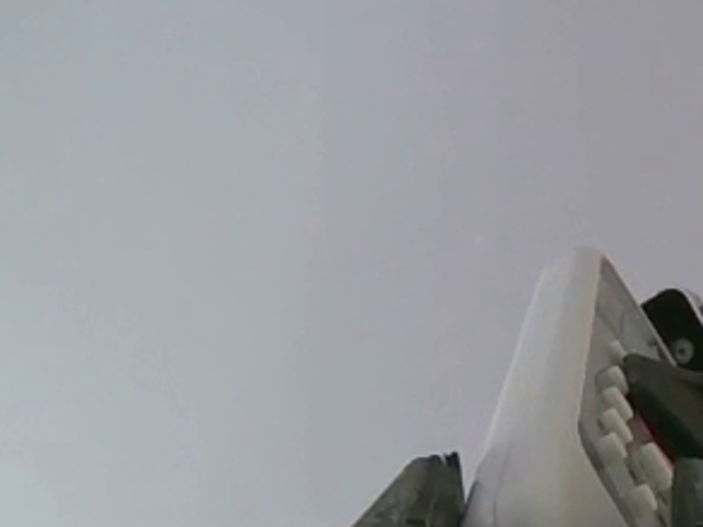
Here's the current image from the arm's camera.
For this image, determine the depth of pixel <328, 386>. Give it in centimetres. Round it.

77 centimetres

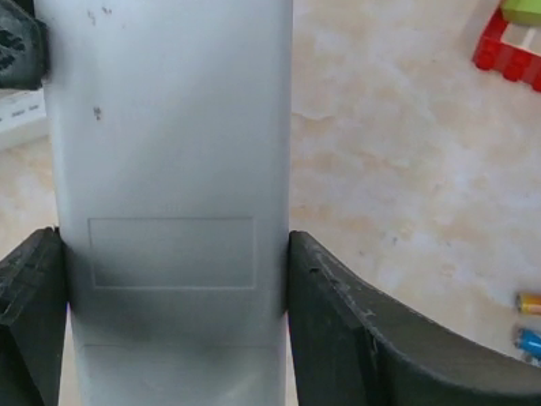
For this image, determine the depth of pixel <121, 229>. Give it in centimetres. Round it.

13 centimetres

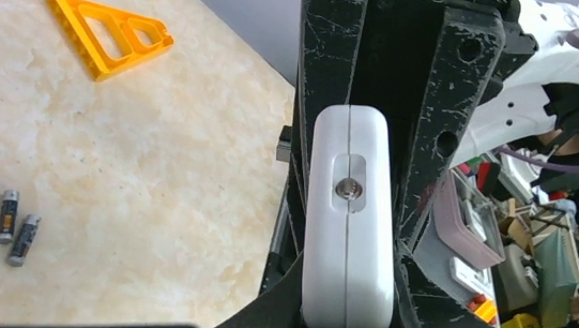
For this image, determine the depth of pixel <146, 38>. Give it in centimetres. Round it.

59 centimetres

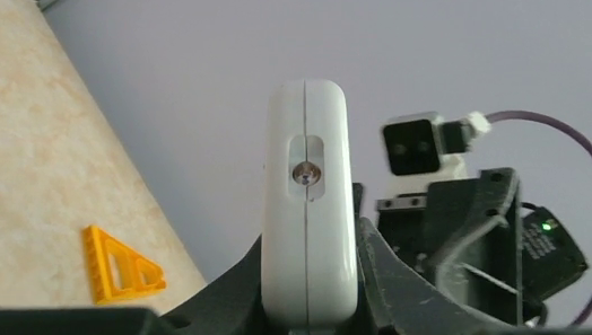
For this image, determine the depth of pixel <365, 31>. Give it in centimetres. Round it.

79 centimetres

